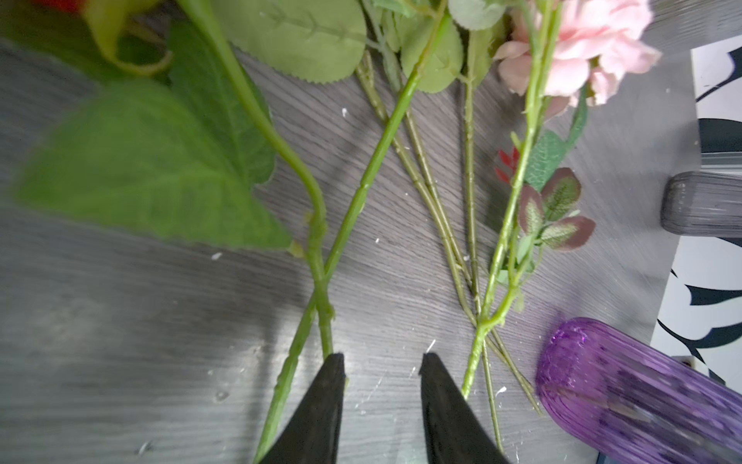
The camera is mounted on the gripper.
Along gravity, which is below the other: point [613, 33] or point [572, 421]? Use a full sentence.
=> Of point [613, 33] and point [572, 421], point [572, 421] is lower.
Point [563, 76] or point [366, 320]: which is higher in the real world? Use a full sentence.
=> Of point [563, 76] and point [366, 320], point [563, 76] is higher.
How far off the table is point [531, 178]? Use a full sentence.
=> Measured up from the table, point [531, 178] is at 1.3 inches.
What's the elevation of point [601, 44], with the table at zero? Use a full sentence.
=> Relative to the table, the height of point [601, 44] is 2.1 inches.
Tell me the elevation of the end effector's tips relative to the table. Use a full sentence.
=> To bring its tips level with the table, the hand must descend 1.5 inches.
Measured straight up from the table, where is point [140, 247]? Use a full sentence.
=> Measured up from the table, point [140, 247] is at 0.0 inches.
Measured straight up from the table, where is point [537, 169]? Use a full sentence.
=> Point [537, 169] is 1.4 inches above the table.
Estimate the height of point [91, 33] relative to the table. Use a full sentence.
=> Relative to the table, the height of point [91, 33] is 1.3 inches.
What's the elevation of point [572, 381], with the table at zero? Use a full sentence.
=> Point [572, 381] is 1.1 inches above the table.
